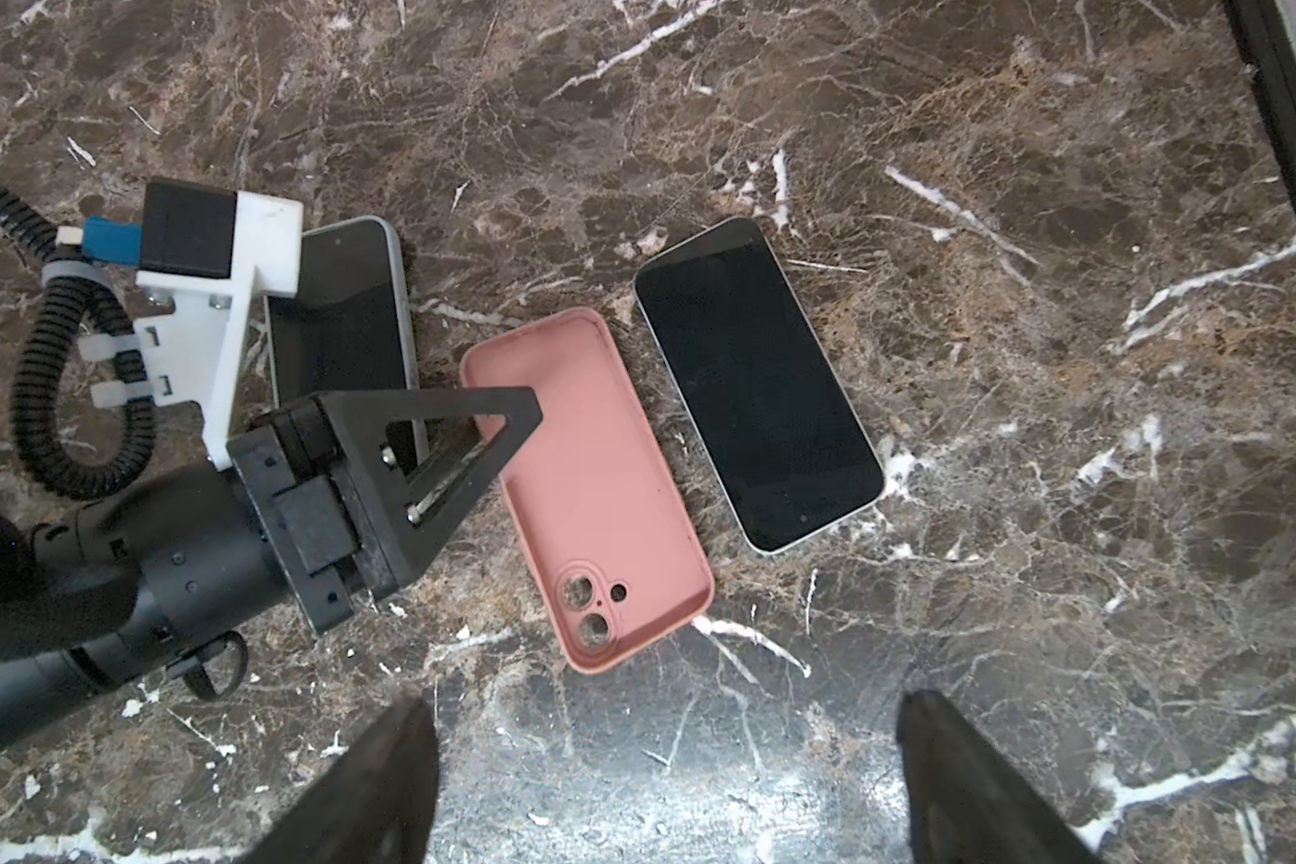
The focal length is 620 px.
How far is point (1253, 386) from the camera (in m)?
0.285
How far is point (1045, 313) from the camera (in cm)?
30.0
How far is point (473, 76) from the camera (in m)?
0.350
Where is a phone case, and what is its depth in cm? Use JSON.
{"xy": [617, 560], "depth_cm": 30.1}
